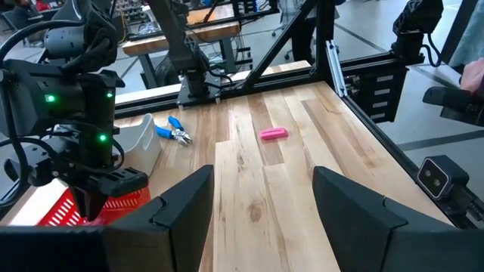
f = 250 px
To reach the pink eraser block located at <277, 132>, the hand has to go right.
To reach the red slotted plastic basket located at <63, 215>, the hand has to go left.
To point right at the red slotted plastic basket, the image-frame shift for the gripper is down.
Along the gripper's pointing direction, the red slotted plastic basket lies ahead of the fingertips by two hundred twenty-four millimetres.
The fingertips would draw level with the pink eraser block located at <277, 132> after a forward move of four hundred eight millimetres.
